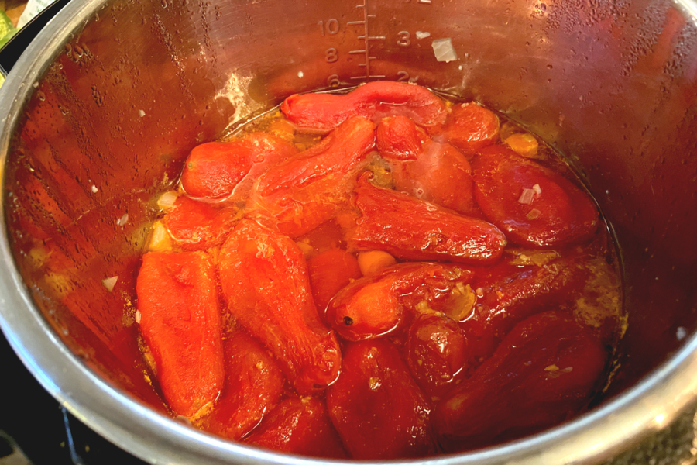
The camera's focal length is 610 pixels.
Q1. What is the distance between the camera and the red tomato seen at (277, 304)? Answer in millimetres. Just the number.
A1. 248

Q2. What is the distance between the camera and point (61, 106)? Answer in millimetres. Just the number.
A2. 230

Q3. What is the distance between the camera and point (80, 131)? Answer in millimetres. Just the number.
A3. 243

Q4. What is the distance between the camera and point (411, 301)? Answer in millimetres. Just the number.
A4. 250

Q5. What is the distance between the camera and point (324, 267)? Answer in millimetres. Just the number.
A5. 264

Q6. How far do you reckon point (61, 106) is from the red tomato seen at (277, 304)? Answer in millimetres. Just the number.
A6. 112

